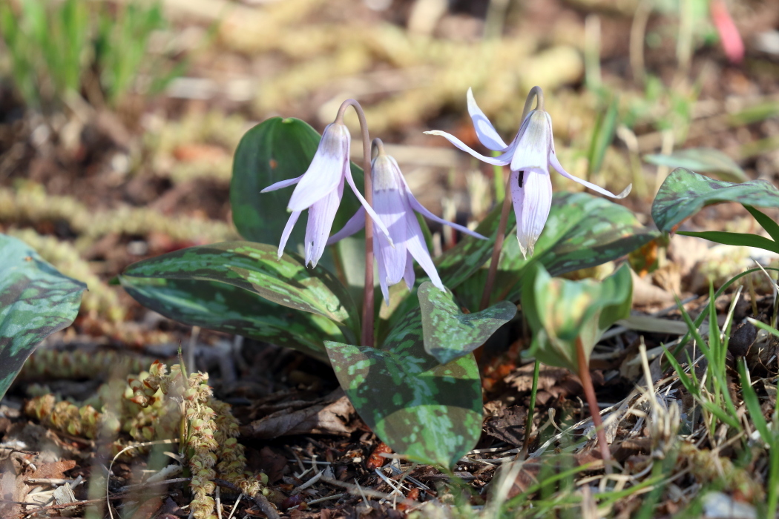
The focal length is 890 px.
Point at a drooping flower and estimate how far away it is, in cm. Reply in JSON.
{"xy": [524, 168], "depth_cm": 34.7}
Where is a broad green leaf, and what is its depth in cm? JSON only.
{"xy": [256, 276], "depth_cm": 37.4}
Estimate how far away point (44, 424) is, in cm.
41.2
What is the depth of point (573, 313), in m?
0.30
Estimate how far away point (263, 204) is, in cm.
44.3
